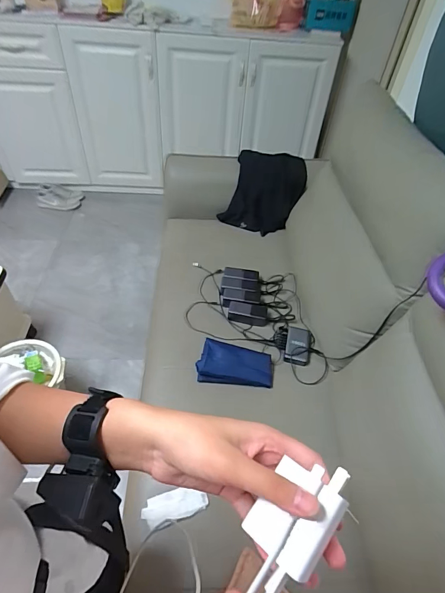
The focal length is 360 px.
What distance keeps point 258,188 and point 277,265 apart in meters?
0.348

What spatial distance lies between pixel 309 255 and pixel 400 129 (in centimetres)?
54.8

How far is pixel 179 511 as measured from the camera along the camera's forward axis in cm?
85.9

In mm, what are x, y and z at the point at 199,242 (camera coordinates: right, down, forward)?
(-105, -240, 1626)

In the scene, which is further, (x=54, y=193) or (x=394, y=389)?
(x=54, y=193)

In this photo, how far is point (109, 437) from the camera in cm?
29.3

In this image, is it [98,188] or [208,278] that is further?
[98,188]

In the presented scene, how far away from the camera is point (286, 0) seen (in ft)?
5.565

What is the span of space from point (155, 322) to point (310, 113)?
1.811 meters

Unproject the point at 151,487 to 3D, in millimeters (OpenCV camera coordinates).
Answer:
(-175, 472, 896)

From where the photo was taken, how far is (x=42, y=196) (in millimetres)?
2438

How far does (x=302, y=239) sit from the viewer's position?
5.071ft

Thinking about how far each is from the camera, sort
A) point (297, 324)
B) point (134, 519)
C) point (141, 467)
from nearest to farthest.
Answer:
point (141, 467) < point (134, 519) < point (297, 324)

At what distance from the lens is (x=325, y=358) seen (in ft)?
3.808

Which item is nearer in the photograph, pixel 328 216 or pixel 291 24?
pixel 328 216

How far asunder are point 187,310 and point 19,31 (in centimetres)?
187.9

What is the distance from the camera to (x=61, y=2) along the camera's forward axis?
205.4 cm

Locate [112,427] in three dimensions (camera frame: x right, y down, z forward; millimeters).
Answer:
(-89, 106, 294)

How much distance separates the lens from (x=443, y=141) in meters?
1.034

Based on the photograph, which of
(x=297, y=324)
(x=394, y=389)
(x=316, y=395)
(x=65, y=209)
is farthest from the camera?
(x=65, y=209)

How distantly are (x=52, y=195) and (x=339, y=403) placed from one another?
2269 mm

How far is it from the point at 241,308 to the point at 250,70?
4.753 feet

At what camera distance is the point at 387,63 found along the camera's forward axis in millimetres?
2254
